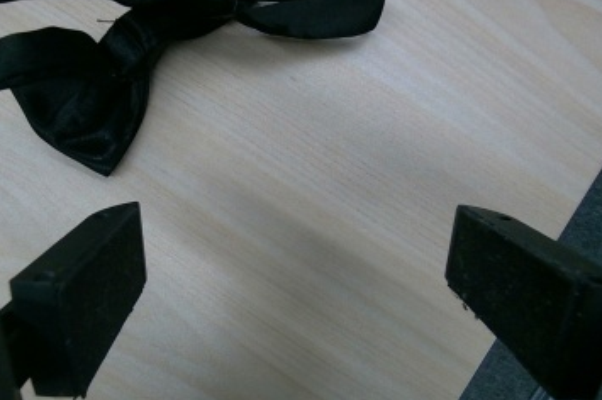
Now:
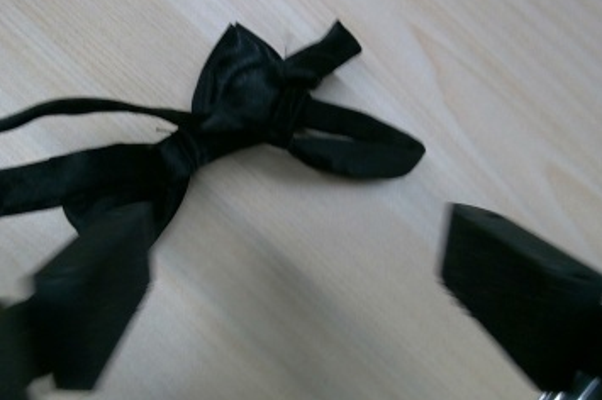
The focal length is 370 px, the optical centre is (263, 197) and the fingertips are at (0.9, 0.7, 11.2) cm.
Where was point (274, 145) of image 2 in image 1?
[227, 23]
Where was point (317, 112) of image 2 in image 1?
out of view
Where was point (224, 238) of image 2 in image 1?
[198, 130]
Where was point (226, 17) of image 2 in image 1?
out of view
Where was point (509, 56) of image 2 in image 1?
out of view
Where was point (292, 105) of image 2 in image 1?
out of view
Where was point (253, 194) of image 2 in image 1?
[218, 81]
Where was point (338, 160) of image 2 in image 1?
[295, 23]
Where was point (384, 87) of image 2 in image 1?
out of view
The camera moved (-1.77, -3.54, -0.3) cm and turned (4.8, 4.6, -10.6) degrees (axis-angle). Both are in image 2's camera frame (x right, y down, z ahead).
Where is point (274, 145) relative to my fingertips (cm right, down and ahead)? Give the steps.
Match in image 1: (227, 23)
Lens distortion: small
With the camera's turn undone = (227, 23) rotated by (-4.8, -4.6, 10.6) degrees = (228, 52)
Shift in y = 52 - 145 = -93 px
Pixels from centre = 52 - 197 = -145 px
Depth = (focal length * move down - pixels from centre * move ahead) / shift = (370 * (-3.54) - (-145) * (-0.3)) / (-93) = (-1309.8 - 43.5) / (-93) = -1353.3 / (-93) = 14.6 cm
Right of the camera = (x - centre x) * depth / focal length = (274 - 263) * 14.6 / 370 = 0.4 cm
Down from the camera = (y - centre y) * depth / focal length = (145 - 197) * 14.6 / 370 = -2.1 cm
From the fingertips = (right, down, depth) - fingertips = (0.4, -2.1, 14.6) - (0.9, 0.7, 11.2) = (-0.5, -2.8, 3.4) cm
Between the fingers? no
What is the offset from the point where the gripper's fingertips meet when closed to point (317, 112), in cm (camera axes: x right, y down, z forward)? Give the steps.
Match in image 1: out of view, so can't triangulate
Estimated depth ~ 14.7 cm
Right of the camera = (x - centre x) * depth / focal length = (317 - 263) * 14.7 / 370 = 2.1 cm
Down from the camera = (y - centre y) * depth / focal length = (112 - 197) * 14.7 / 370 = -3.4 cm
From the fingertips = (right, down, depth) - fingertips = (2.1, -3.4, 14.7) - (0.9, 0.7, 11.2) = (1.2, -4.1, 3.5) cm
Between the fingers? no
